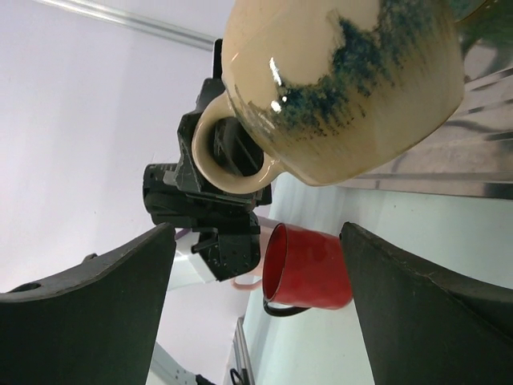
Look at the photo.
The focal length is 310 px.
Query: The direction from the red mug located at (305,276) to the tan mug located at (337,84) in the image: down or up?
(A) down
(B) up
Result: B
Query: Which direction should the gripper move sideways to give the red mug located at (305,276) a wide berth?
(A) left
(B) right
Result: A
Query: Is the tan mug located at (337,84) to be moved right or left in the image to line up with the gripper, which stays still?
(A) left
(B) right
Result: A
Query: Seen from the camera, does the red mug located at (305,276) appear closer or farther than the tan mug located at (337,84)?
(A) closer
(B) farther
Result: B
